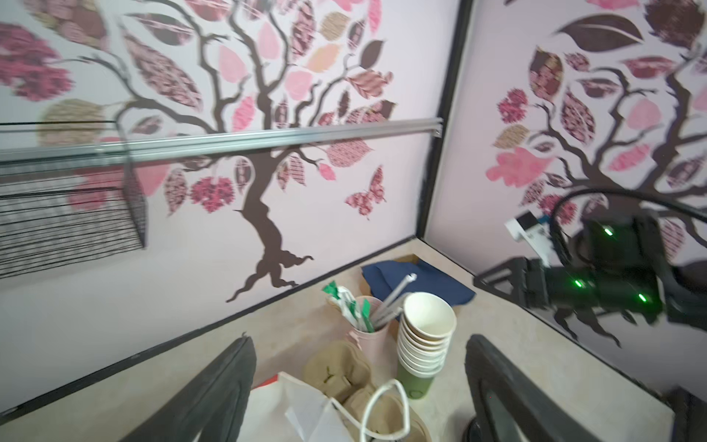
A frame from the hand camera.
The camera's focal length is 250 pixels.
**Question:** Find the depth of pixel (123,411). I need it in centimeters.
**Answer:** 44.7 cm

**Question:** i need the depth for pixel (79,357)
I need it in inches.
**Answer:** 19.5 in

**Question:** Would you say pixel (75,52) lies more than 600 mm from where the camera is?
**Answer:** No

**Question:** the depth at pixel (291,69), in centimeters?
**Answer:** 53.7 cm

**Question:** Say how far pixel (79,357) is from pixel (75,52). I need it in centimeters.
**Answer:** 53.0 cm

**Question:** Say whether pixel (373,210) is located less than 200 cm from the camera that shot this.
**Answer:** Yes

